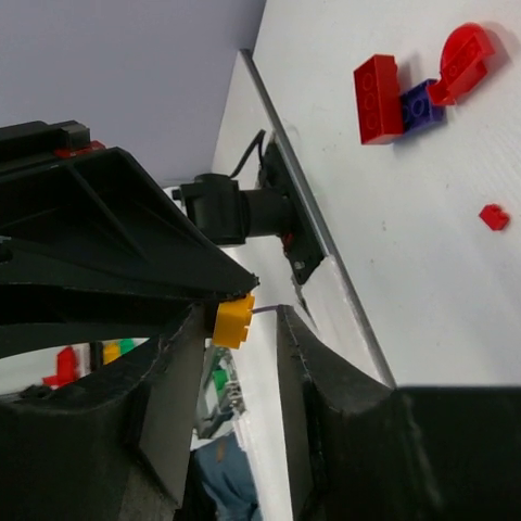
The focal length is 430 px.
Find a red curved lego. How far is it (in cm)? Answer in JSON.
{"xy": [467, 48], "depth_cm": 26.7}
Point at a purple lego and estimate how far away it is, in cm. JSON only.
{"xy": [421, 114], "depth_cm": 31.7}
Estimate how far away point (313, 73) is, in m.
0.485
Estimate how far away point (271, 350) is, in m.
0.703
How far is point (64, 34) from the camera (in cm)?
59.1
